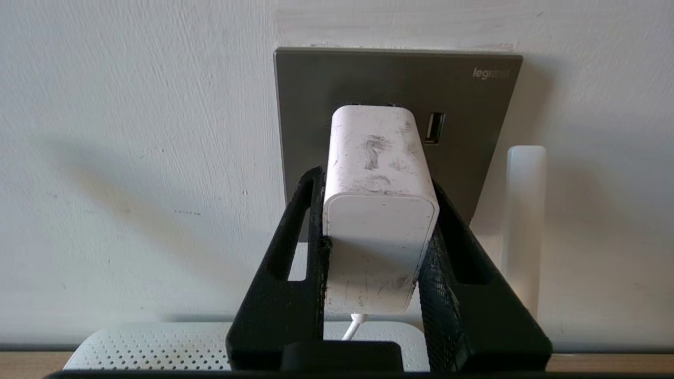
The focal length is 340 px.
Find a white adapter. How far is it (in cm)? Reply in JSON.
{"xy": [380, 204], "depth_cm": 9.2}
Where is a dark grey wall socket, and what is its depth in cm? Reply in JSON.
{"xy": [453, 86], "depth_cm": 12.8}
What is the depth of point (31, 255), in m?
0.190
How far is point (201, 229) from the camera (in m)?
0.179
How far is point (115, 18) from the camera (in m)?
0.124
